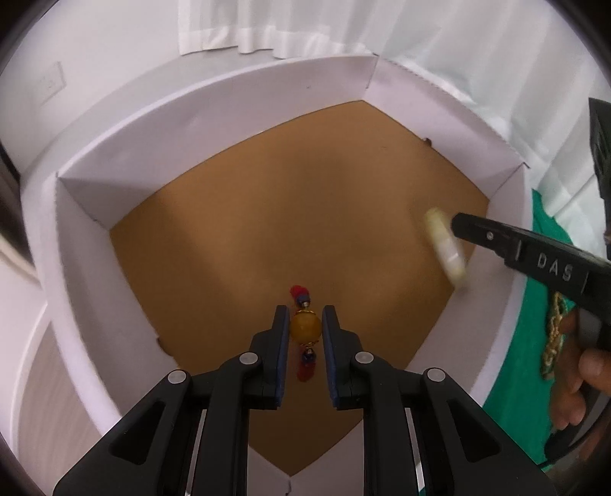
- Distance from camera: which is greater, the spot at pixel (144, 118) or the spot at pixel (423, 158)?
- The spot at pixel (423, 158)
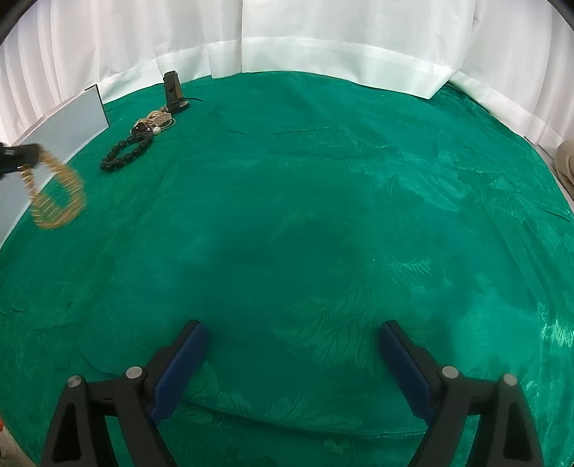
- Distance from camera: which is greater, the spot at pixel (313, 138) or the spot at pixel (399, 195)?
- The spot at pixel (313, 138)
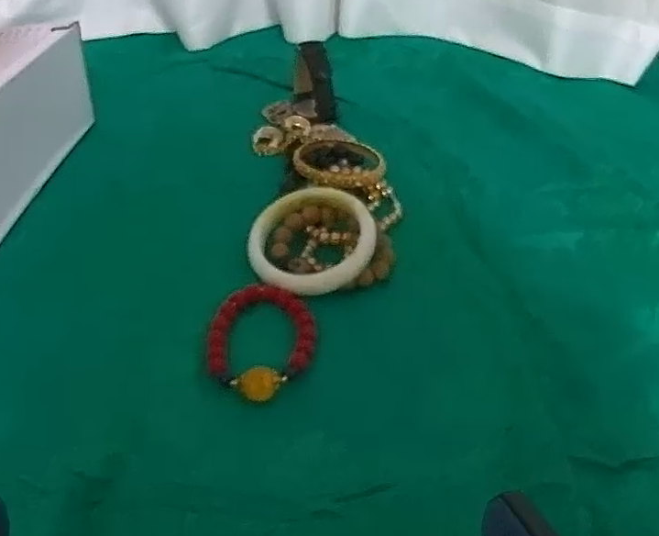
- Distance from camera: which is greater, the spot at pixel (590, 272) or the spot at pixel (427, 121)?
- The spot at pixel (427, 121)
